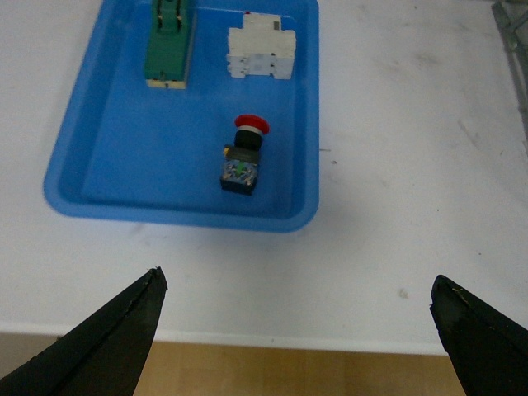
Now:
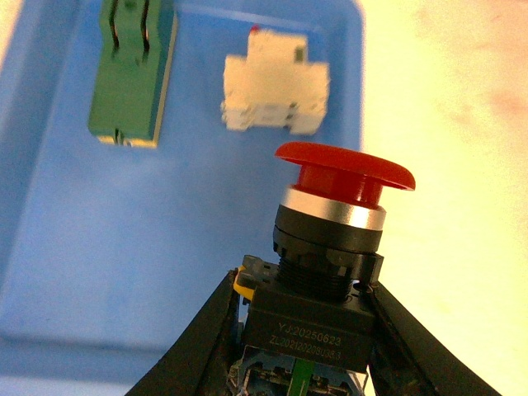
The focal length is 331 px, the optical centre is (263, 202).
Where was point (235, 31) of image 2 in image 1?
[235, 19]
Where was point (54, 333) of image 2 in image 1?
[121, 197]
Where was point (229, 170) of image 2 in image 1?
[234, 101]
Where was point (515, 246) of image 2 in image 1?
[436, 146]
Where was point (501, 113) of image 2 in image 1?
[422, 65]
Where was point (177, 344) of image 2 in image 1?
on the gripper
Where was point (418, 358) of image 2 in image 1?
on the gripper
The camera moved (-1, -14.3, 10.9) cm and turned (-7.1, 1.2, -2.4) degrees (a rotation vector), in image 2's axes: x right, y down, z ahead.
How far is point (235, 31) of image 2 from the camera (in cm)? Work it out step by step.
In image 1: (235, 19)
Lens distortion: small
Without the rotation = (235, 19) rotated by (7.1, -1.2, 2.4) degrees = (235, -41)
Shift in y = -41 - 31 = -72 px
Pixels from centre = -41 - 202 = -243 px
Depth = (focal length × move down - pixels from centre × move ahead) / shift = (331 × (-14.3) - (-243) × 10.9) / (-72) = (-4733.3 - (-2648.7)) / (-72) = -2084.6 / (-72) = 29.0 cm
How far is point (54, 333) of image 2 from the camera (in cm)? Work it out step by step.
In image 1: (121, 197)
Lens distortion: small
Without the rotation = (121, 197) rotated by (7.1, -1.2, 2.4) degrees = (112, 149)
Shift in y = 149 - 333 = -184 px
Pixels from centre = 149 - 202 = -53 px
Depth = (focal length × move down - pixels from centre × move ahead) / shift = (331 × (-14.3) - (-53) × 10.9) / (-184) = (-4733.3 - (-577.7)) / (-184) = -4155.6 / (-184) = 22.6 cm
